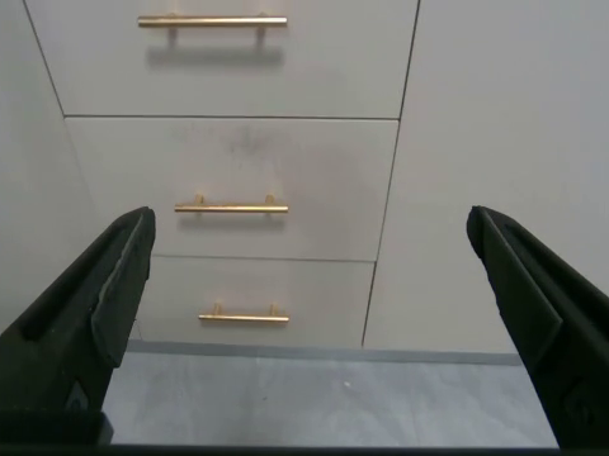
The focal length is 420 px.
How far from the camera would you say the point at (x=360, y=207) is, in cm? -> roughly 58.6 centimeters
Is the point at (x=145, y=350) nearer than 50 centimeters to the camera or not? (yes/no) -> no
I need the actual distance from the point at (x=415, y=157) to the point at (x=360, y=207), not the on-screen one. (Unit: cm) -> roughly 10.0 centimeters
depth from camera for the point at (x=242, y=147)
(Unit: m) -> roughly 0.525 meters
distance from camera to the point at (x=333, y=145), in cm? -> roughly 52.3 centimeters
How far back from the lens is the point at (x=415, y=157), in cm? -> roughly 53.6 centimeters
